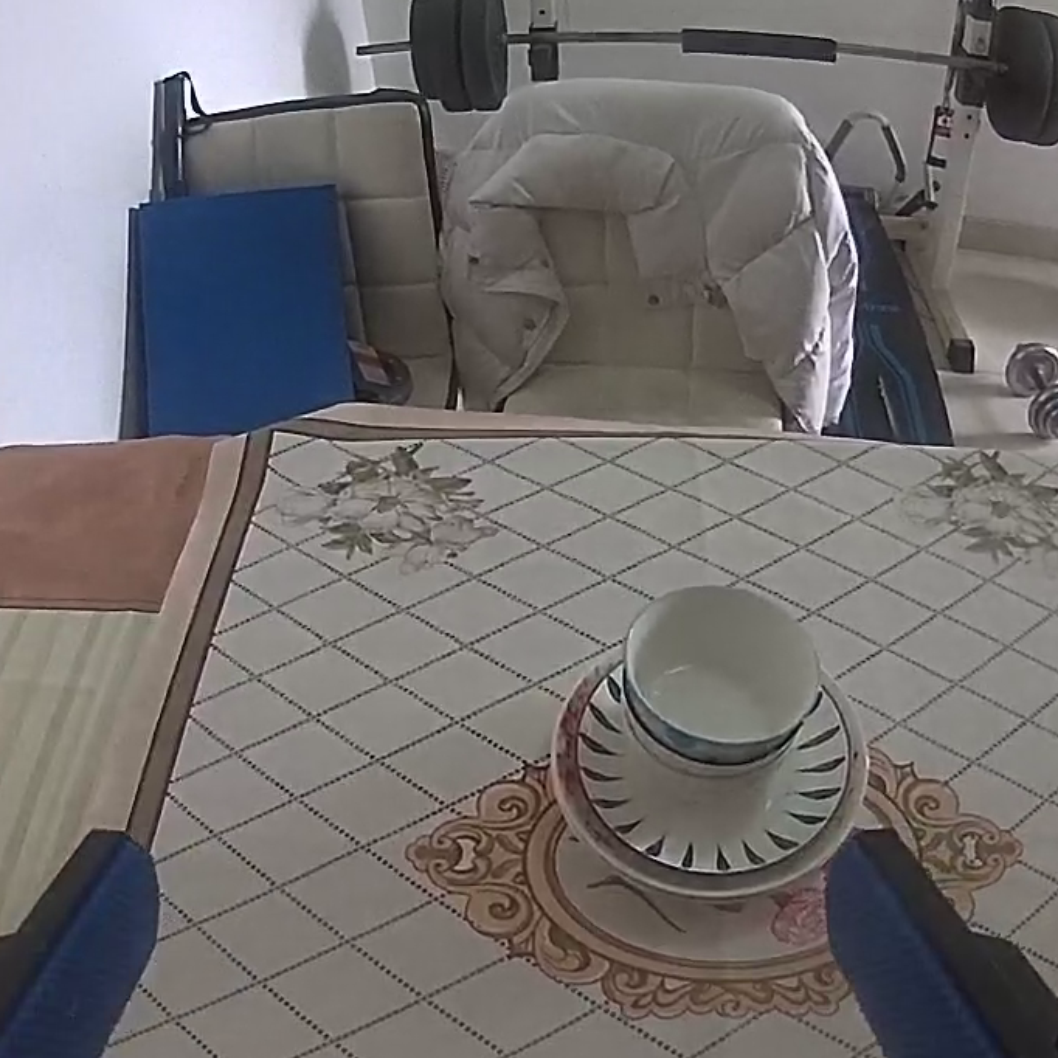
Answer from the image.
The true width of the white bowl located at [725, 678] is 4.7in.
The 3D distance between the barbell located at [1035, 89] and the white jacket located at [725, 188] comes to 43.6in.
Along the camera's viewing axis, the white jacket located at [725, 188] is 46.1in out.
